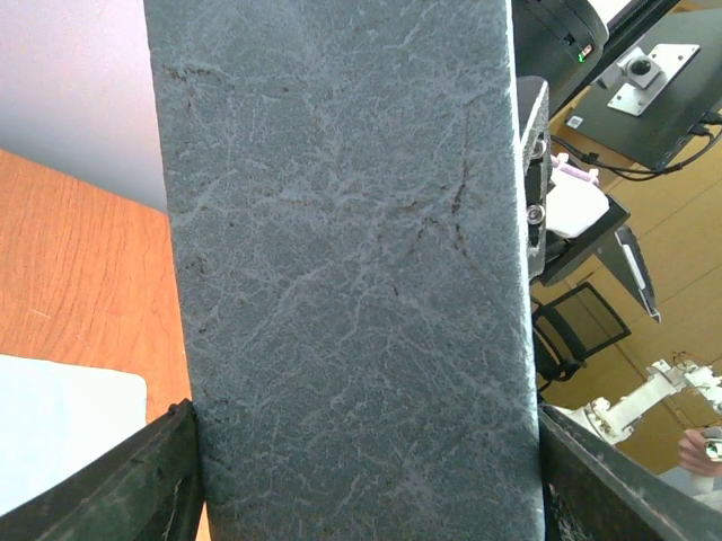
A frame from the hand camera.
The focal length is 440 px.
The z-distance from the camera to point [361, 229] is 7.6 centimetres.
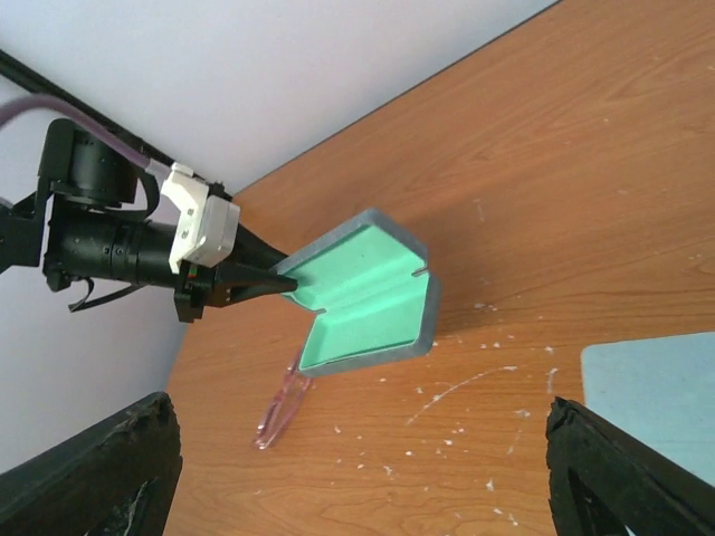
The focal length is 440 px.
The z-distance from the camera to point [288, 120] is 80.7 centimetres.
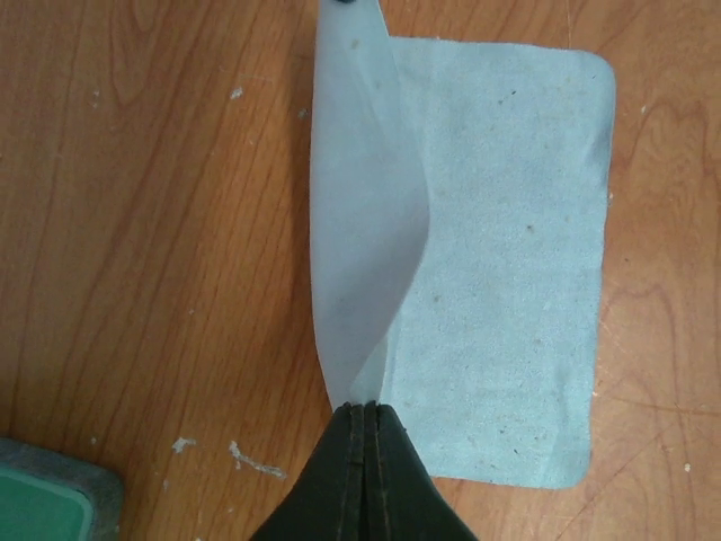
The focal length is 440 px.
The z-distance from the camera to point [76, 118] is 14.8 centimetres.
